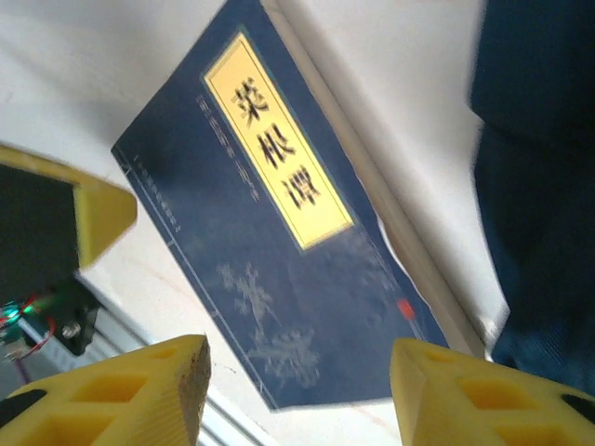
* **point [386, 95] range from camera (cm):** 14.5
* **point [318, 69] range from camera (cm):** 15.4
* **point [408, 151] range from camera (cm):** 14.7
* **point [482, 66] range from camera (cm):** 12.1
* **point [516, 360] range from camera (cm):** 14.0
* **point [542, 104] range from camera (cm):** 11.3
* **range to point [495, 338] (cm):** 14.9
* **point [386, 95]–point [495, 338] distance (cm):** 10.9
